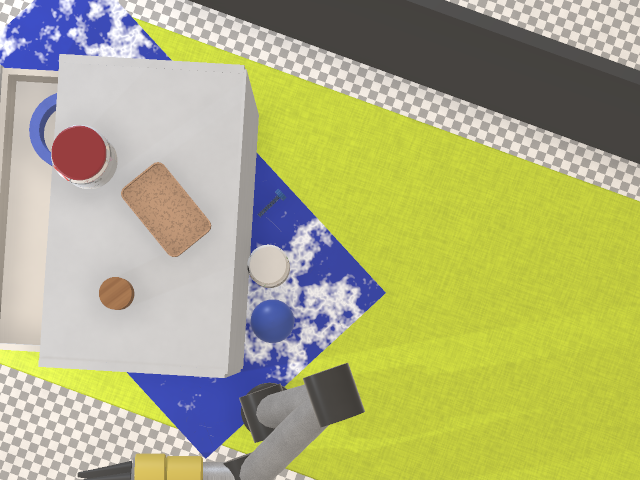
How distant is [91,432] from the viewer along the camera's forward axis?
3868 millimetres

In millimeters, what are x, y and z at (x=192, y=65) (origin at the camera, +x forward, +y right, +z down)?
(2642, -163, -224)

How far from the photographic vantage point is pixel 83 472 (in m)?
3.064

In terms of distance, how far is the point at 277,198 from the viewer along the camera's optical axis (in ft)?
10.352

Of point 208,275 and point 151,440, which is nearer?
point 208,275

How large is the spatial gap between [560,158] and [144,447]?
95.3 cm

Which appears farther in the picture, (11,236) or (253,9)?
(253,9)

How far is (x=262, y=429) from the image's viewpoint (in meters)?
3.004

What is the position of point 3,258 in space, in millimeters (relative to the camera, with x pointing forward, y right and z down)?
(2724, -418, 24)

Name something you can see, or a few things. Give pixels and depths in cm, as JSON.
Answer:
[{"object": "cylinder", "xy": [116, 293], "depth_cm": 258.8}, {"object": "tray", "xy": [166, 209], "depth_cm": 263.0}]

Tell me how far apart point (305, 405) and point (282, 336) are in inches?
12.06

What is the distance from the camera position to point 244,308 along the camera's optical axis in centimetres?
306.3

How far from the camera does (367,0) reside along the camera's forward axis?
125.78 inches

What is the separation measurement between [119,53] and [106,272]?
2.103ft

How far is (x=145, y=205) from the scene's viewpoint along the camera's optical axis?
8.630 ft

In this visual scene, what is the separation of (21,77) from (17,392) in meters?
1.286

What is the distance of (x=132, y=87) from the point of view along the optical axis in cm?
264.1

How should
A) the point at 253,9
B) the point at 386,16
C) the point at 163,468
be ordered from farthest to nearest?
the point at 253,9, the point at 386,16, the point at 163,468
